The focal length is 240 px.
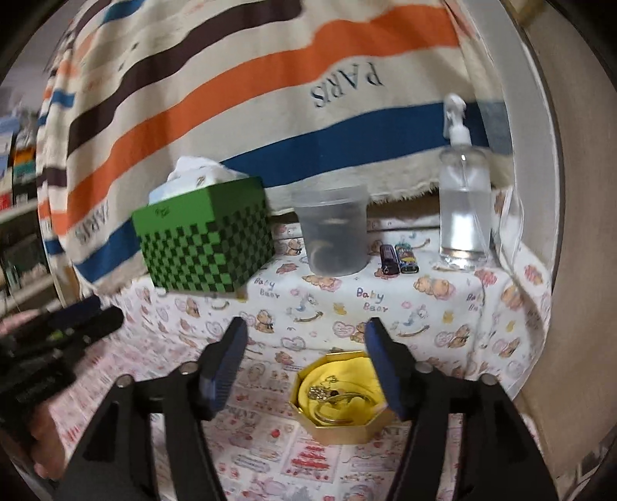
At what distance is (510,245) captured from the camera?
199 mm

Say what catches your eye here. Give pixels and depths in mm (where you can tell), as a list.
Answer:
- striped towel (251, 85): 266 mm
- jewelry box (339, 397): 246 mm
- clear spray bottle (465, 193)
- cube-shaped green box (204, 243): 261 mm
- tabletop (270, 455): 187 mm
- cloudy round plastic cup (334, 231): 262 mm

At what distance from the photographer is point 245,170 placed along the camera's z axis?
0.34m

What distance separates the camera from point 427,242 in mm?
312

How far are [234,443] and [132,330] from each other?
0.42 metres

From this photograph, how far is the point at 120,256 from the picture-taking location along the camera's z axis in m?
0.36

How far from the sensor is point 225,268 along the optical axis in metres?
0.27

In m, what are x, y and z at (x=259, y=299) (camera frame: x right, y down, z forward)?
(-0.061, 0.051, 0.300)

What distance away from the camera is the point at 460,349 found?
0.25 meters

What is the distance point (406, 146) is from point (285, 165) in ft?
0.56

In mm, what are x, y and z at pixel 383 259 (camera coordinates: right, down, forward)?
(94, -1, 280)

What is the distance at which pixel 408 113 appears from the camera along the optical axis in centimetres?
23.4

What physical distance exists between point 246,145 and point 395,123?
8.40 inches

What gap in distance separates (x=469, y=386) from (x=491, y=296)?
204 millimetres

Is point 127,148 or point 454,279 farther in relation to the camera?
point 127,148

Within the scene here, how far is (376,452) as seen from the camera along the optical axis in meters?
0.17

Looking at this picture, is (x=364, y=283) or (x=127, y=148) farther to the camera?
(x=127, y=148)

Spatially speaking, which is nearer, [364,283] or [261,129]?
[364,283]
